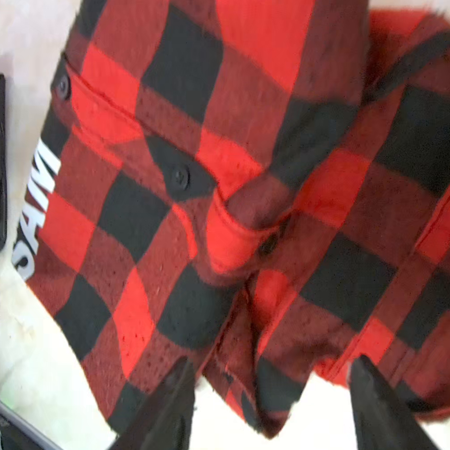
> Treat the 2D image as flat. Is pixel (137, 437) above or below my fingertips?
Below
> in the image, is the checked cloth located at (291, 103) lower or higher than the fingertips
Higher
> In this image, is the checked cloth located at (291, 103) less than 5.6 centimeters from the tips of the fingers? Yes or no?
No
